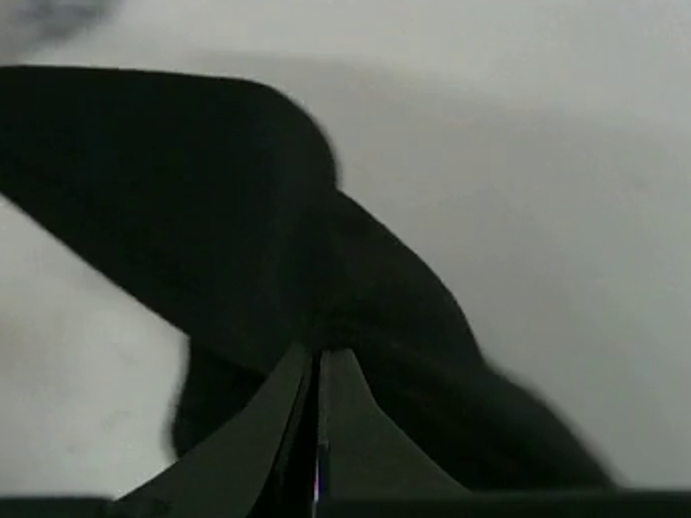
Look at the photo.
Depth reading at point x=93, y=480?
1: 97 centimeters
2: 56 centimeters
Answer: 2: 56 centimeters
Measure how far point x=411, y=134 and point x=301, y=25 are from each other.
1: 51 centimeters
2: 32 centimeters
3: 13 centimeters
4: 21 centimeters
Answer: 3: 13 centimeters
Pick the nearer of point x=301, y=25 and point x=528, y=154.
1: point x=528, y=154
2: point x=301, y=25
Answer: 1: point x=528, y=154
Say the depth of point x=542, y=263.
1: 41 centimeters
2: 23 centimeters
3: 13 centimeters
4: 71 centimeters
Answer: 1: 41 centimeters
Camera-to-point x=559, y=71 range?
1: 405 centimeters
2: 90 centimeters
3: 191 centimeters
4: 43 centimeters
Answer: 4: 43 centimeters
